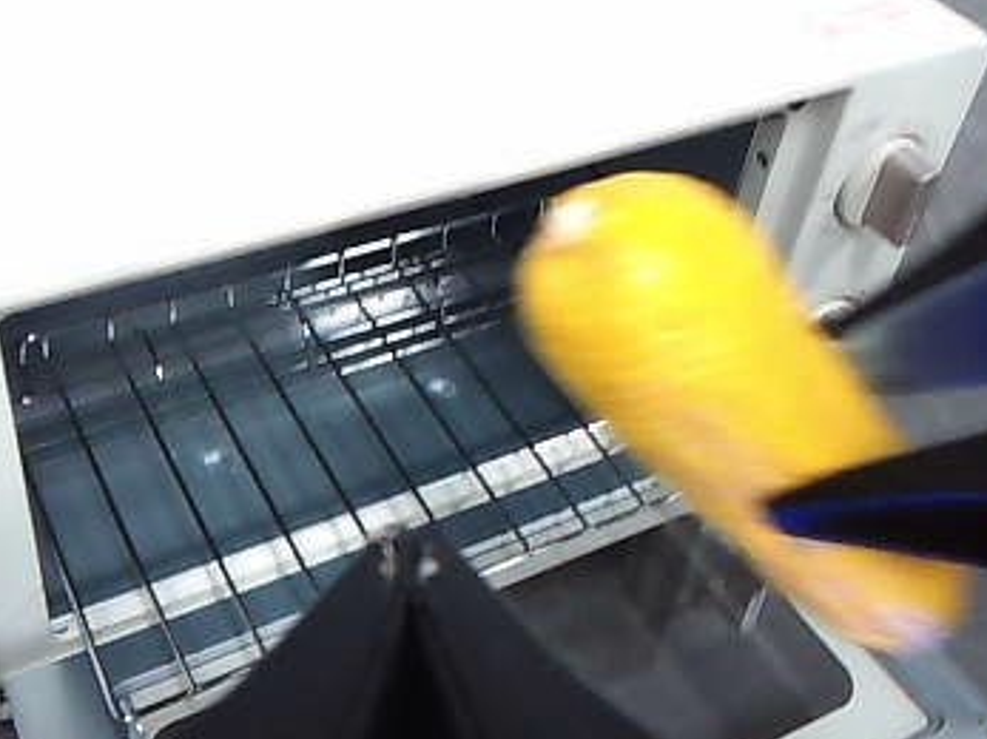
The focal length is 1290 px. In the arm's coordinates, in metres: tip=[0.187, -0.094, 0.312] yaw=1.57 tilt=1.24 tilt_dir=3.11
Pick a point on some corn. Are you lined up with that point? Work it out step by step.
Corn: at (715, 376)
Going straight down, the gripper lands: below the picture
Offset right in the picture ≈ 0.064 m
Offset up in the picture ≈ 0.107 m
Picture right, in the arm's axes = (cos(yaw), sin(yaw)) = (cos(1.57), sin(1.57)) = (0.001, 1.000)
Picture up, in the arm's axes = (-sin(yaw), cos(yaw)) = (-1.000, 0.001)
Move = offset right × picture right + offset up × picture up = 0.064 × (0.001, 1.000) + 0.107 × (-1.000, 0.001) = (-0.107, 0.064) m
Goal = tip + move = (0.187, -0.094) + (-0.107, 0.064) = (0.080, -0.030) m
Distance to move = √((-0.107)² + 0.064²) = 0.125 m
Lined up (within 0.02 m)? 0.125 ≥ 0.02, so no
